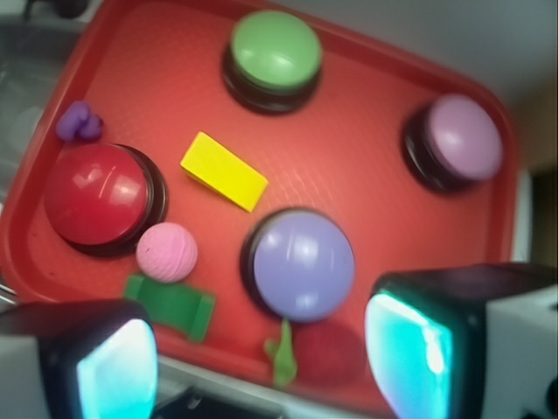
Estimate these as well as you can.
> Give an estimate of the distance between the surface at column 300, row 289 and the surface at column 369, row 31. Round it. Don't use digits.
twenty-five centimetres
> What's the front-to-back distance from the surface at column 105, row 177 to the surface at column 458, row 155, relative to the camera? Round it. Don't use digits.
three centimetres
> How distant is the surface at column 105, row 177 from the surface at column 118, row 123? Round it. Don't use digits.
six centimetres
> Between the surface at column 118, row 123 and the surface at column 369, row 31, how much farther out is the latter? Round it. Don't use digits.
four centimetres
